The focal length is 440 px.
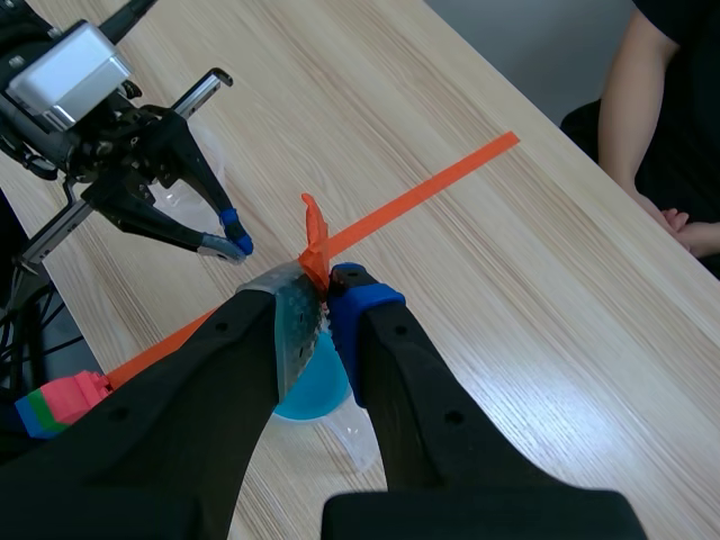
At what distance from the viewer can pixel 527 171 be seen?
55.0 cm

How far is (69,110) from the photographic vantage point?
19.3cm

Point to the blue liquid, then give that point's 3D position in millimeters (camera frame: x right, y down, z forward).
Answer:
(309, 388), at (-51, 108, 392)

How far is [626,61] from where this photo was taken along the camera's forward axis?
0.725m

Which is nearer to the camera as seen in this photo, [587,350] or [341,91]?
[587,350]

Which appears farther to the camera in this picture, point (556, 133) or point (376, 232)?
point (556, 133)

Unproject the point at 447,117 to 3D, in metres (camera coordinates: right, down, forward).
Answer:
(0.103, -0.194, 0.567)

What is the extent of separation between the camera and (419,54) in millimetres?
605

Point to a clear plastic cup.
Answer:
[191,191]

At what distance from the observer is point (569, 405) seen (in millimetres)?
440

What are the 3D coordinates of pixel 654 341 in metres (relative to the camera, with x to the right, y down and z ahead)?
(0.317, 0.082, 0.481)

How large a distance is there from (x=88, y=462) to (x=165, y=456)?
12 mm

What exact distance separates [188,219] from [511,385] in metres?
0.372

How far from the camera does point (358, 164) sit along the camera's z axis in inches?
20.41

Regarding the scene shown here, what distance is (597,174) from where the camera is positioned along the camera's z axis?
565 mm

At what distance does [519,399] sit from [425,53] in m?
0.468

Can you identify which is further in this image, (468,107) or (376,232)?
(468,107)

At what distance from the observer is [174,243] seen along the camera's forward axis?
0.850 ft

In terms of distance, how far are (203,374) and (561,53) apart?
1.143 m
